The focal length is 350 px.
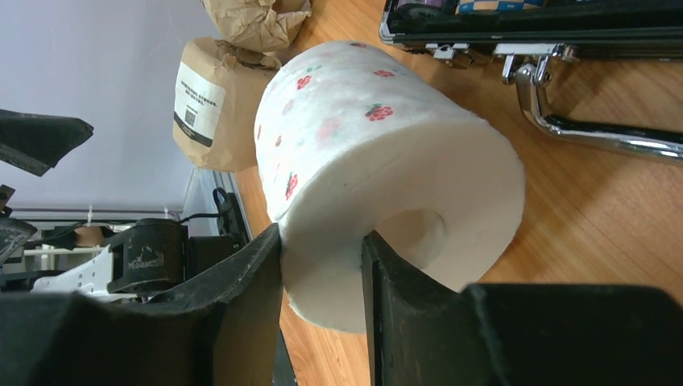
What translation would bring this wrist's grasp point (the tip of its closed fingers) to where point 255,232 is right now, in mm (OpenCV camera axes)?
(-101, 35, 301)

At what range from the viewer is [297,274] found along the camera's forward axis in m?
0.13

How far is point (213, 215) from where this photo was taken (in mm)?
482

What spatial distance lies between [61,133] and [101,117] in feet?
1.29

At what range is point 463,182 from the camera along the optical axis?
127 mm

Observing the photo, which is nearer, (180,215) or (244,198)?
(244,198)

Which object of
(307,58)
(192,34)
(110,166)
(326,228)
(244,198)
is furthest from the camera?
(110,166)

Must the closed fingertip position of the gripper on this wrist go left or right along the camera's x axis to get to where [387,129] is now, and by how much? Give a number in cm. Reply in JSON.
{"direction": "right", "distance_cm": 2.1}

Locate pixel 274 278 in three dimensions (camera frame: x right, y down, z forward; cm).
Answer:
(-2.2, 3.1, 12.1)

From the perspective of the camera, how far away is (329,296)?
0.14 meters

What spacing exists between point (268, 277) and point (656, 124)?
0.16m

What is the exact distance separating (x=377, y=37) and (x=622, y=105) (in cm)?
18.1

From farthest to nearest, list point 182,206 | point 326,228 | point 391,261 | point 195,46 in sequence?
point 182,206 > point 195,46 > point 326,228 > point 391,261

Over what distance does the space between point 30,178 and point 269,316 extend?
2.359ft

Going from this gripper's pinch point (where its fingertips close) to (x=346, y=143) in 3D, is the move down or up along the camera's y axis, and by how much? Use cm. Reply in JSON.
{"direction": "up", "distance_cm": 3.3}

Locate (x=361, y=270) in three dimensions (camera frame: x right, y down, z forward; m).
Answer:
(0.009, 0.032, 0.138)

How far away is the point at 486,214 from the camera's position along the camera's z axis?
140mm

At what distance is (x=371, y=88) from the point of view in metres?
0.14

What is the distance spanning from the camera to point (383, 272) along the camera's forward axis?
3.66 inches

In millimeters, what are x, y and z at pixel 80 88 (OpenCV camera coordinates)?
(-400, -160, 532)

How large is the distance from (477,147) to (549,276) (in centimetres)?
8.8

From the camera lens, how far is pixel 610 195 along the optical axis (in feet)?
0.48

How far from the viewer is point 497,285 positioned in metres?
0.04

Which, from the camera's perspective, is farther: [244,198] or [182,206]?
[182,206]

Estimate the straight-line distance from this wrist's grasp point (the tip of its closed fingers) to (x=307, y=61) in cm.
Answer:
8.9

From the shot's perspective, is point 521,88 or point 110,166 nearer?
point 521,88

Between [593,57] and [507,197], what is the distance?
0.07m
